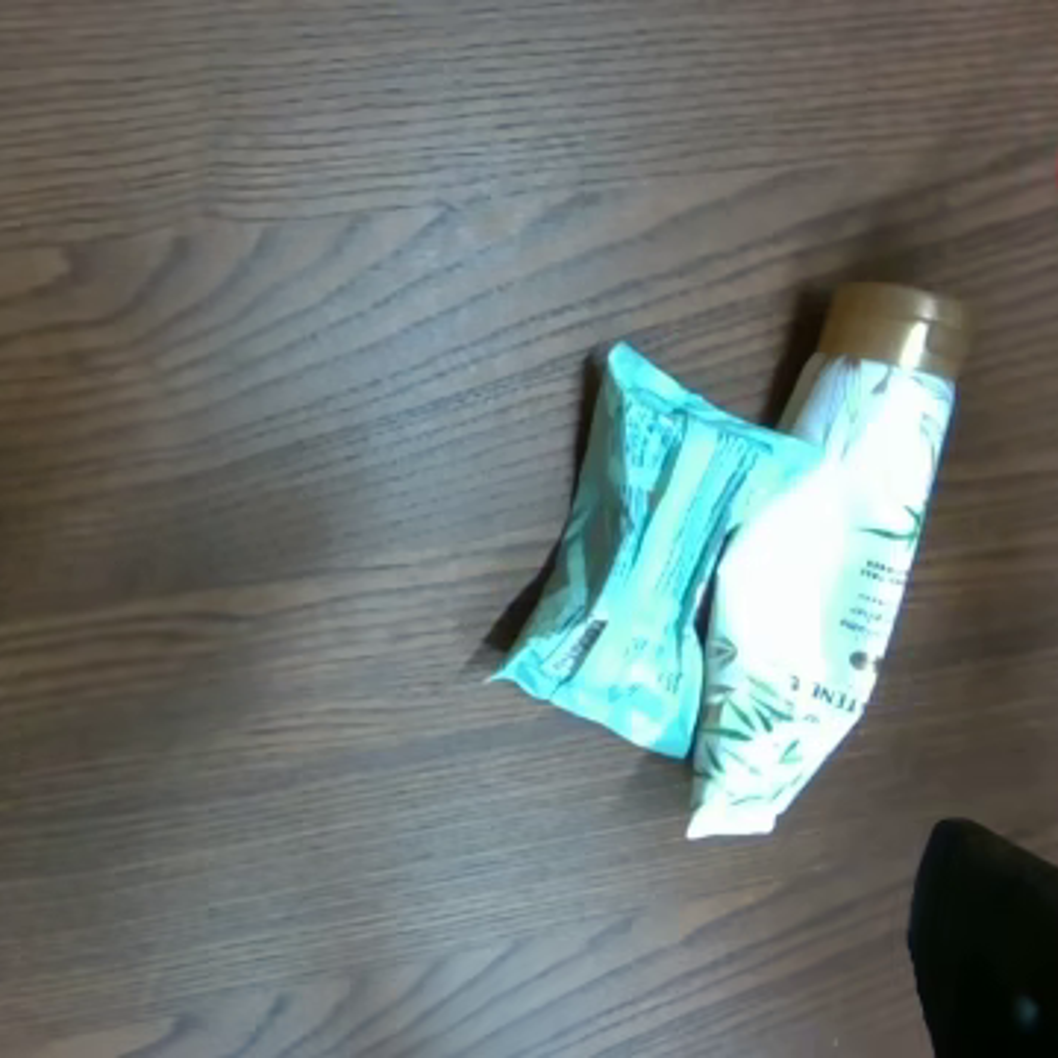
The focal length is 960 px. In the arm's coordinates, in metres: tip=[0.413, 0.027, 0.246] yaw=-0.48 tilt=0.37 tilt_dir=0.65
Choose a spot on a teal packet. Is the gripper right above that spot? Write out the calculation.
Teal packet: pixel (680, 468)
Going straight down, the gripper lands at: (281, 539)
Gap right in the picture: about 0.132 m
Gap up in the picture: about 0.028 m
Picture right, in the arm's axes = (cos(yaw), sin(yaw)) = (cos(-0.48), sin(-0.48)) = (0.887, -0.462)
Picture up, in the arm's axes = (-sin(yaw), cos(yaw)) = (0.462, 0.887)
Move = gap right * picture right + gap up * picture up = 0.132 * (0.887, -0.462) + 0.028 * (0.462, 0.887) = (0.130, -0.036) m
Target = tip + move = (0.413, 0.027) + (0.130, -0.036) = (0.543, -0.009) m
Length of the move = sqrt(0.130^2 + (-0.036)^2) = 0.135 m
Lined up (within 0.02 m)? 0.135 >= 0.02, so no
